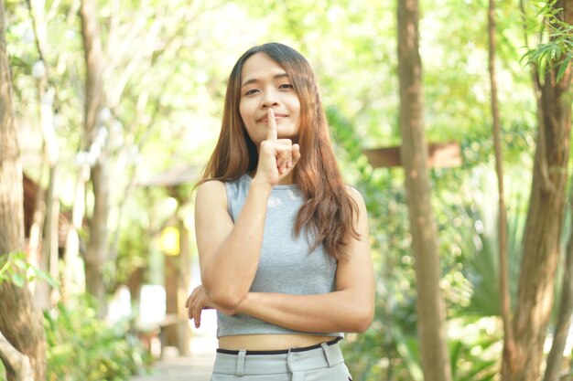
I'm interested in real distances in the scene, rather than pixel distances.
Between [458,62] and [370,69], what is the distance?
18.5 ft

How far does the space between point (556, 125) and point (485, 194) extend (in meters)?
3.52

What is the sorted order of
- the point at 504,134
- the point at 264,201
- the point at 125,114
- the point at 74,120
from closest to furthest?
1. the point at 264,201
2. the point at 504,134
3. the point at 74,120
4. the point at 125,114

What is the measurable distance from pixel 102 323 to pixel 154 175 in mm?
8881

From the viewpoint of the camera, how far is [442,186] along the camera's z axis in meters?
9.00

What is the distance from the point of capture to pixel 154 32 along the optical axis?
36.4 ft

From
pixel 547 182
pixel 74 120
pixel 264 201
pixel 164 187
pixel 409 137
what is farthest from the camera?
pixel 164 187

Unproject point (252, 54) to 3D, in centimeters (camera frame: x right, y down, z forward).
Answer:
(-8, -31, 219)

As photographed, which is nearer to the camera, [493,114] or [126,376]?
[493,114]

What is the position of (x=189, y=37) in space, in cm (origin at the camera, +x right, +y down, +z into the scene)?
(-131, -208, 1293)

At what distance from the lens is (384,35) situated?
1411 cm

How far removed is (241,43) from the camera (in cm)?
1487

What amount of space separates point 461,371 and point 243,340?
6715mm

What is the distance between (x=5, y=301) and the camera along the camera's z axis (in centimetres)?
334

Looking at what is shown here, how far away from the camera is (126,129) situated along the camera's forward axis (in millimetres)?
12438

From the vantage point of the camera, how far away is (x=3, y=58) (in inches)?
137

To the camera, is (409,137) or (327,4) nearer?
(409,137)

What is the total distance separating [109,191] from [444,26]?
5.44 metres

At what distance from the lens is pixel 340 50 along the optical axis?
16.0 metres

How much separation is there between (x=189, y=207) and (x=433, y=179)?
36.3ft

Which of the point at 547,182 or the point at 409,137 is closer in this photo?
the point at 547,182

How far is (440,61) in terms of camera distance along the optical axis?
14.7m

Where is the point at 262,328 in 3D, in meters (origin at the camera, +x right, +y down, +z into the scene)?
(-0.05, 0.29, 1.98)
